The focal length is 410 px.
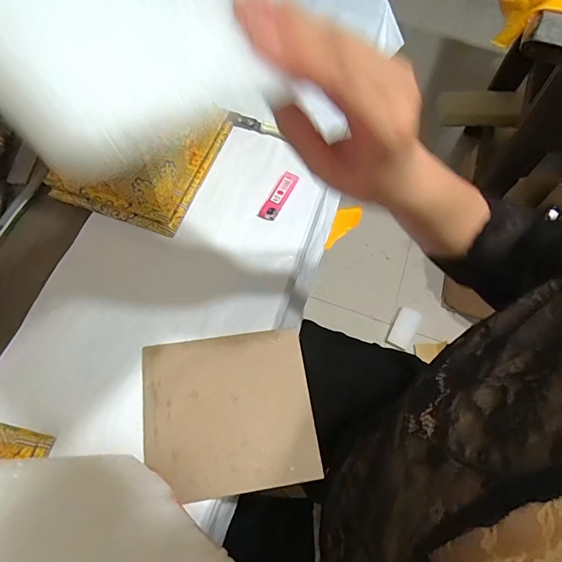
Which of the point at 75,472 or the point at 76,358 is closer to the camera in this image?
the point at 75,472

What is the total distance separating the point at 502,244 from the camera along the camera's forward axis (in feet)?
1.205

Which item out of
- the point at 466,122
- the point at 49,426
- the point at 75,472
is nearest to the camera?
the point at 75,472

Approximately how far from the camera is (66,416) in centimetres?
40.6

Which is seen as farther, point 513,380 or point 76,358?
point 76,358

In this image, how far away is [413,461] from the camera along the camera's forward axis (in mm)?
281

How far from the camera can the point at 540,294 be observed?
0.958ft

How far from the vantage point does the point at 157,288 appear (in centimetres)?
46.5

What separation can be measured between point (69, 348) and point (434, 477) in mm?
368

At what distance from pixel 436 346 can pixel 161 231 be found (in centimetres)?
96.5

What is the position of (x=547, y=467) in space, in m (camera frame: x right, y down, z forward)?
(0.137, 0.096, 0.210)

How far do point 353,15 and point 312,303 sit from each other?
2.459 ft

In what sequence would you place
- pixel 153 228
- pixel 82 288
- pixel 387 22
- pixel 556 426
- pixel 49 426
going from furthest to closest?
1. pixel 387 22
2. pixel 153 228
3. pixel 82 288
4. pixel 49 426
5. pixel 556 426

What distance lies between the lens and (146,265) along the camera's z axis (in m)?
0.468

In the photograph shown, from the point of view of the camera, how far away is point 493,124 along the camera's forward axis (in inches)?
53.15

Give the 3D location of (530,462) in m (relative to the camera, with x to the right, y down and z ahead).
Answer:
(0.134, 0.097, 0.218)

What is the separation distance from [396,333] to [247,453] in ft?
2.984

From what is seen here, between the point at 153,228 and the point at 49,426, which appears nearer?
the point at 49,426

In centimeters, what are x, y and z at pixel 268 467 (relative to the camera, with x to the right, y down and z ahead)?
(-1.2, 18.1, 39.6)

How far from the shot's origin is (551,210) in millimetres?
1015

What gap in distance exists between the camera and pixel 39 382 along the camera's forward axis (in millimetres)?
413

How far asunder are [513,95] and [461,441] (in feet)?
4.427

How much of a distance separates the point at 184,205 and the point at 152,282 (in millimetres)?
114
